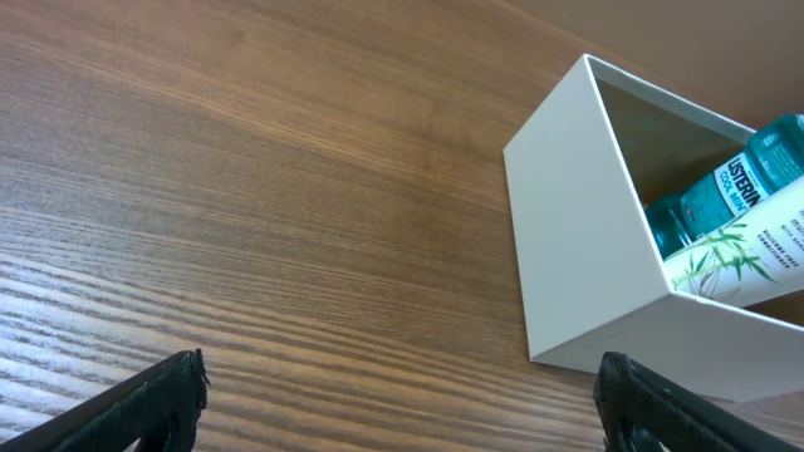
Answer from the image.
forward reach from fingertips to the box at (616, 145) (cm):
15.1
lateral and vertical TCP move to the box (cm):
right: 11.8, then up: 1.4
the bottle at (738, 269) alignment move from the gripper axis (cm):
right: 21.3, then down: 6.5
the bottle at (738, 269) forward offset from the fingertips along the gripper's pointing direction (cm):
14.8
